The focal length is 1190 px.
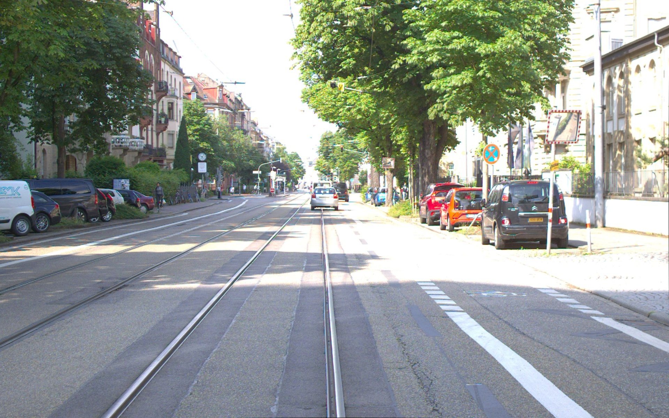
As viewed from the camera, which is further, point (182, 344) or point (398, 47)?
point (398, 47)

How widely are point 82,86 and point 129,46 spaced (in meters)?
2.68

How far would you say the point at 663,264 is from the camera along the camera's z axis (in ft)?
74.1

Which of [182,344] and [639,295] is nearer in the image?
[182,344]

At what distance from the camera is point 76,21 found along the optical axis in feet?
150

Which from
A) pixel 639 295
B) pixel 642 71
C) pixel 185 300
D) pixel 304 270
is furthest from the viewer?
pixel 642 71

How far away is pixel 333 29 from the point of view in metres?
50.0

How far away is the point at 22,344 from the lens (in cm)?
1105

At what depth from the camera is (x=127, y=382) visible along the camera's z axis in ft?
29.7

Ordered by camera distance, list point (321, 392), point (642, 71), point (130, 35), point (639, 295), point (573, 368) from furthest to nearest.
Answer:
point (642, 71) > point (130, 35) > point (639, 295) > point (573, 368) > point (321, 392)

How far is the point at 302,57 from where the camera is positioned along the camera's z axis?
191 feet

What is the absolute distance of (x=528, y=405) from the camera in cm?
820

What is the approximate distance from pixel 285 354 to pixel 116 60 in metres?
42.6

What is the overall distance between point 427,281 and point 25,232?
17713mm

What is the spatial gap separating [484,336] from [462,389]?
3.15 metres

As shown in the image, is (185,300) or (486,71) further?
(486,71)

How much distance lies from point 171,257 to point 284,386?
1498cm

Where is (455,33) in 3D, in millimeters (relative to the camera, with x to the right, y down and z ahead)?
(3812, -5276, 37071)

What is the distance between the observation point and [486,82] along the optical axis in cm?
3568

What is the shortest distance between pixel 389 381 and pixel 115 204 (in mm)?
42143

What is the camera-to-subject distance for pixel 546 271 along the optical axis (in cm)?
2148

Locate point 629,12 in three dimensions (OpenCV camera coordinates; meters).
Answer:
(18.76, -12.09, 75.41)

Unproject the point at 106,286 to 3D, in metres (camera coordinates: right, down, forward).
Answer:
(-3.24, 1.17, 17.10)
